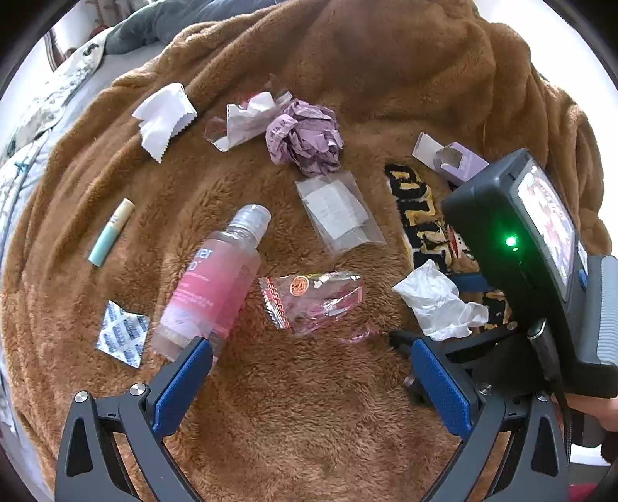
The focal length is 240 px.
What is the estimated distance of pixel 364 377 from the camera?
0.512 feet

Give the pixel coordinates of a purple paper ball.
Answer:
(305, 139)

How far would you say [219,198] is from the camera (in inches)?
7.19

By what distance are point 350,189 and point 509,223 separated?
0.505 feet

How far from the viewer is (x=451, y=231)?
209 mm

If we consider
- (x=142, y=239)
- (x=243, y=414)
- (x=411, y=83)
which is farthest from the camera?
(x=411, y=83)

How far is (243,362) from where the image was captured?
149 millimetres

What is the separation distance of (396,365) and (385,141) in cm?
22.3

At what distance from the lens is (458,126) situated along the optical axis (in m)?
0.223

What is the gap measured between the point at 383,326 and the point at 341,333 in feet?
0.110

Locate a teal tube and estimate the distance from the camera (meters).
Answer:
(110, 231), 0.159 meters

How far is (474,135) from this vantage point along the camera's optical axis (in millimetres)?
222

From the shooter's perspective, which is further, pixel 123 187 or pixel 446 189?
pixel 446 189

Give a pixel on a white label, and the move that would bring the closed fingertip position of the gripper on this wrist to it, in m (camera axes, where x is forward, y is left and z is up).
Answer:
[336, 212], offset (0.058, -0.021, 0.079)

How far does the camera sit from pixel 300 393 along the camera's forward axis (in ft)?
0.483

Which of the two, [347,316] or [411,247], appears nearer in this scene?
[347,316]

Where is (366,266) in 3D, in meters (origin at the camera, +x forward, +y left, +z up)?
(0.182, -0.044, 0.000)

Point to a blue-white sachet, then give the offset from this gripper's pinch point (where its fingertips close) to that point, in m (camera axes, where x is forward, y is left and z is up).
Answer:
[124,332], offset (0.009, 0.150, -0.019)

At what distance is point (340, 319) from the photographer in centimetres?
16.7

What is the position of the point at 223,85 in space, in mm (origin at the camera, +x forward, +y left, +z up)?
(189, 96, 197)

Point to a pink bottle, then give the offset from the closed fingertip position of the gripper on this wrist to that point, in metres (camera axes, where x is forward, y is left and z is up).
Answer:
(216, 286), offset (0.004, 0.057, 0.023)

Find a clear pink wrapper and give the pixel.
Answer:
[313, 297]

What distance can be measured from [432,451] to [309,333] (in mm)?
147
